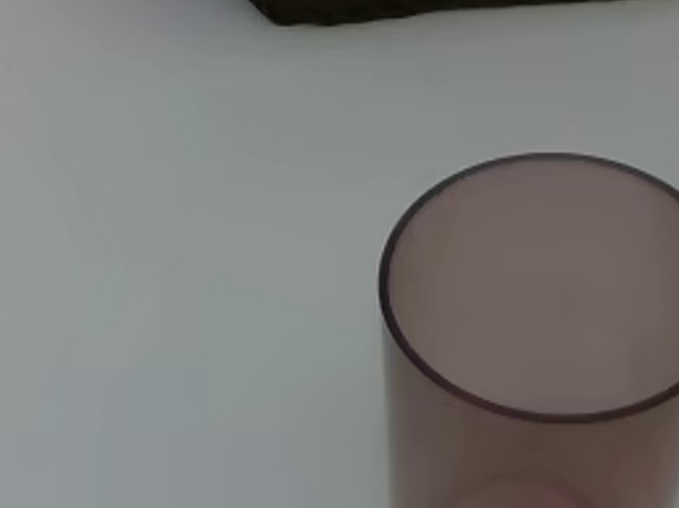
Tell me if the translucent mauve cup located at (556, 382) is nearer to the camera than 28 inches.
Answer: Yes
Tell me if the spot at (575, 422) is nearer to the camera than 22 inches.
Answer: Yes
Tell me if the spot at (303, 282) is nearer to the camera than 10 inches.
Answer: No
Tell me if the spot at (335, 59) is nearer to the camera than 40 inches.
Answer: Yes
